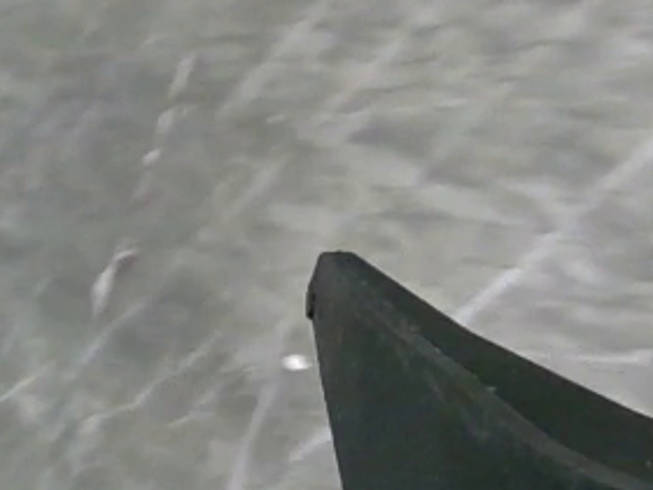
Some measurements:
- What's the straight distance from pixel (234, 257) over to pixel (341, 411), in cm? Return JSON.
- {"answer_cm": 22.9}
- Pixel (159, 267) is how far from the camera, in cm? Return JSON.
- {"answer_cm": 37.7}
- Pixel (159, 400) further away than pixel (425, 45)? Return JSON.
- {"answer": true}
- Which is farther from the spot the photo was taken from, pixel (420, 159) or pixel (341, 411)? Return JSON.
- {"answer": "pixel (420, 159)"}
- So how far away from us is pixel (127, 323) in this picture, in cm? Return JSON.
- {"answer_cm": 38.7}
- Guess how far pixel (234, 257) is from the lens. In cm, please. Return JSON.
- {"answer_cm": 36.0}
